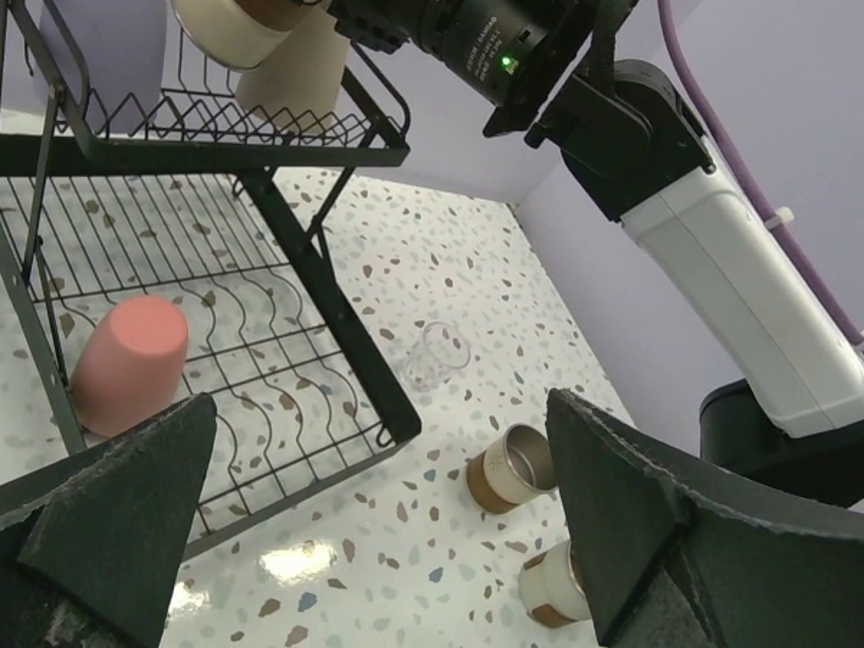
Scanning this photo from top to bottom, which do you reach first, the tan cup at (229, 12) or the pink cup at (134, 357)? -> the tan cup
With x increasing rightward, is the step dx from the tan cup at (229, 12) to the image centre positive? -> yes
